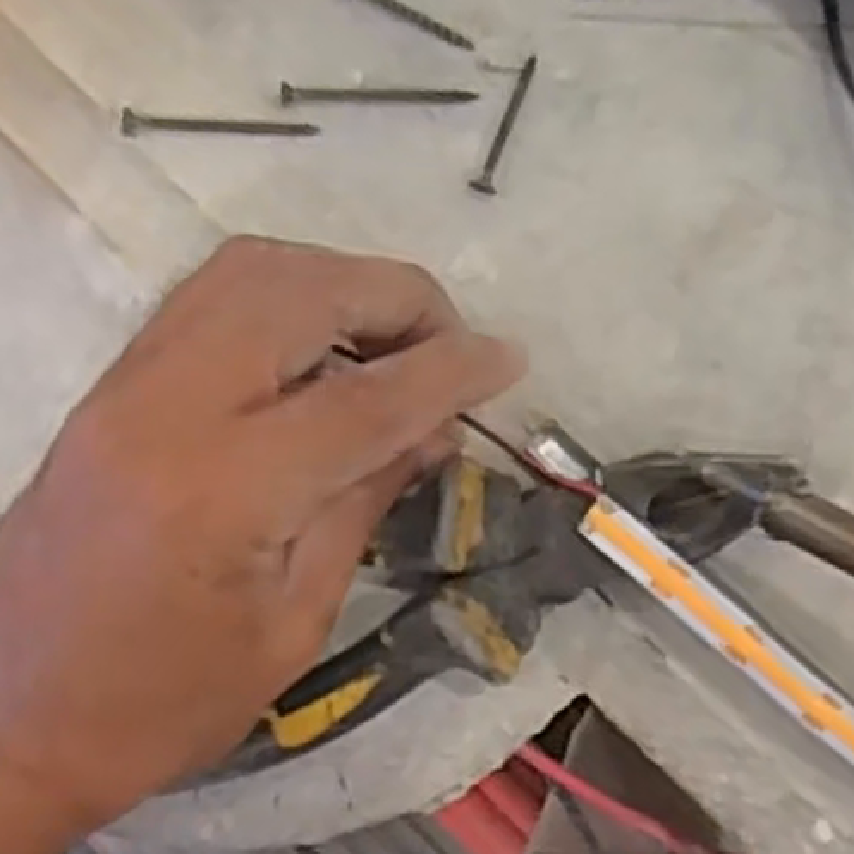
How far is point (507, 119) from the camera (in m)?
0.32
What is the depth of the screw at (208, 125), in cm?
32.4
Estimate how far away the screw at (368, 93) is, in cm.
32.3
